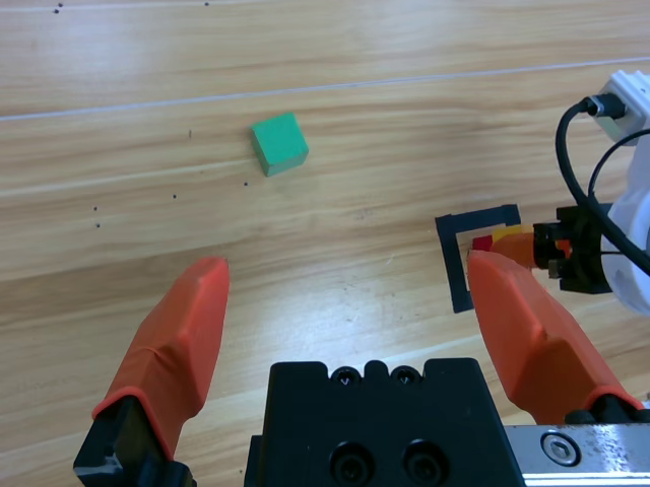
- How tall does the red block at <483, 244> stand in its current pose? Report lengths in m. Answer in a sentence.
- In this pose, the height of the red block at <483, 244> is 0.020 metres.
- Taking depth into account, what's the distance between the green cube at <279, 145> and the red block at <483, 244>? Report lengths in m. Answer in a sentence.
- The distance of the green cube at <279, 145> from the red block at <483, 244> is about 0.232 metres.
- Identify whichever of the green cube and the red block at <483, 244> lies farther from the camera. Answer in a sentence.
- Of the green cube and the red block at <483, 244>, the one with the larger depth is the red block.
